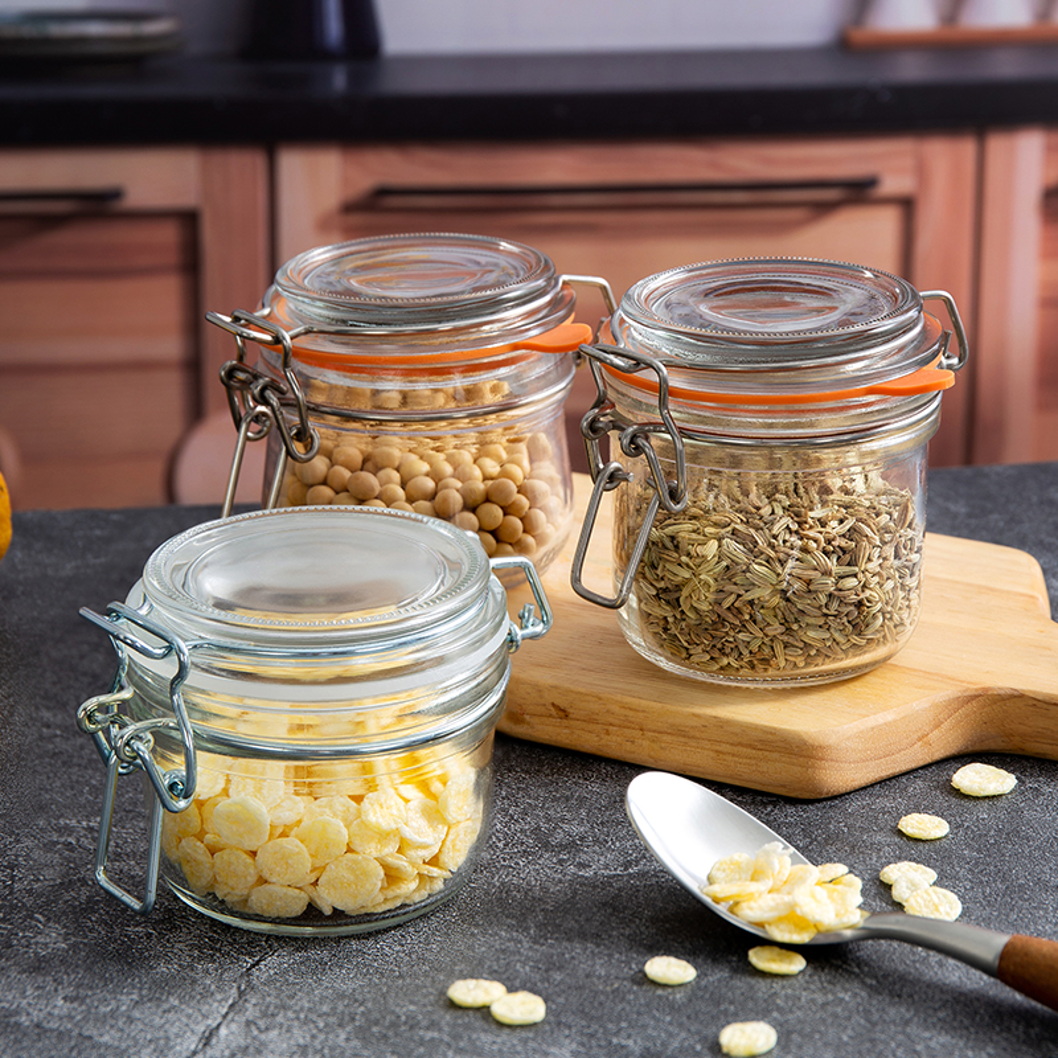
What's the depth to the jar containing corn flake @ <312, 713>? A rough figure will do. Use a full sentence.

The estimated depth of the jar containing corn flake @ <312, 713> from the camera is 490 mm.

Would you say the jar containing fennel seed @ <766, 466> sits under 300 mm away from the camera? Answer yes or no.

No

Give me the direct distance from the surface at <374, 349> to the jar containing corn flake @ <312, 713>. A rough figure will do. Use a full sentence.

In the real scene, the surface at <374, 349> and the jar containing corn flake @ <312, 713> are separated by 158 mm, point to point.

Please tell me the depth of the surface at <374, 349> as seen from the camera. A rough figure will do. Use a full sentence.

From the viewpoint of this photo, the surface at <374, 349> is 616 mm away.

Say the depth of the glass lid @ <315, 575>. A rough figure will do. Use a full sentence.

The glass lid @ <315, 575> lies at roughly 517 mm from the camera.

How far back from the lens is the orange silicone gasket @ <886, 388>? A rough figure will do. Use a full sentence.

The distance from the camera to the orange silicone gasket @ <886, 388> is 554 mm.

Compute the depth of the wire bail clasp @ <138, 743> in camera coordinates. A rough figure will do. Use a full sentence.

The range from the camera to the wire bail clasp @ <138, 743> is 487 mm.

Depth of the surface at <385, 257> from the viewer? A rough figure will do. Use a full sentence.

The estimated depth of the surface at <385, 257> from the camera is 674 mm.

